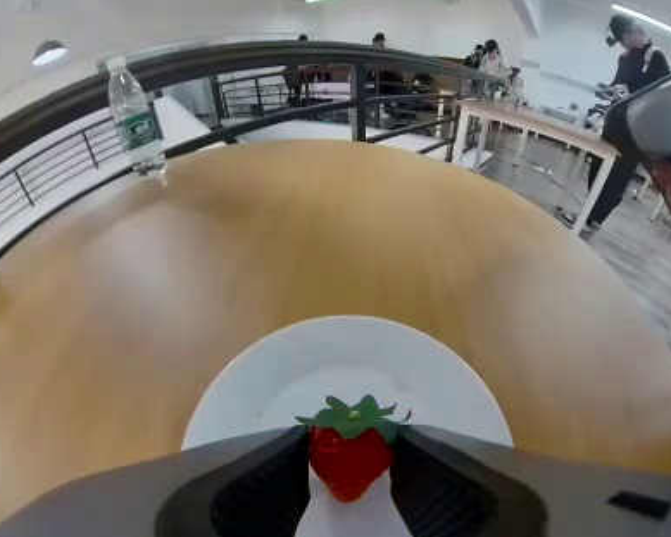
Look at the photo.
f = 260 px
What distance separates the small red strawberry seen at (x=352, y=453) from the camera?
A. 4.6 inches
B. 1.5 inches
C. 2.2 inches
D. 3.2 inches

D.

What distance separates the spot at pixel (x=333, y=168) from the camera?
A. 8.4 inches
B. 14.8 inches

B.

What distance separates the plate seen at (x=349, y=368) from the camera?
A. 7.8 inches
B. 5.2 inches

B.

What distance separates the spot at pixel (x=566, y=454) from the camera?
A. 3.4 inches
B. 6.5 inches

A.

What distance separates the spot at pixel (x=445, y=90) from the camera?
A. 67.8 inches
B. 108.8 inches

B.

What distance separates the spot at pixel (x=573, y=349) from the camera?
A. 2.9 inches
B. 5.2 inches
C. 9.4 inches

B.

